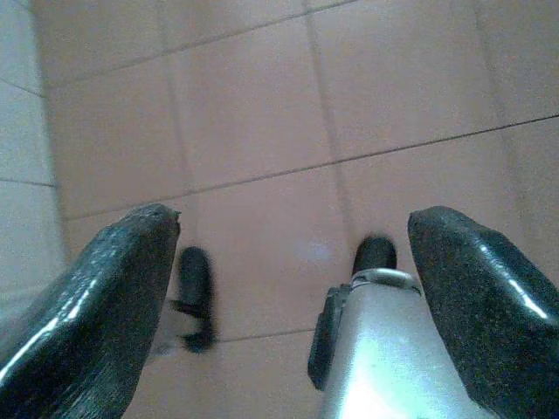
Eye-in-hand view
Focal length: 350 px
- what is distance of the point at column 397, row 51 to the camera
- 65.0 centimeters
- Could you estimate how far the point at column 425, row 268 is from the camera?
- 9.1 centimeters
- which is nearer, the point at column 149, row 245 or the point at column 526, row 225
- the point at column 149, row 245
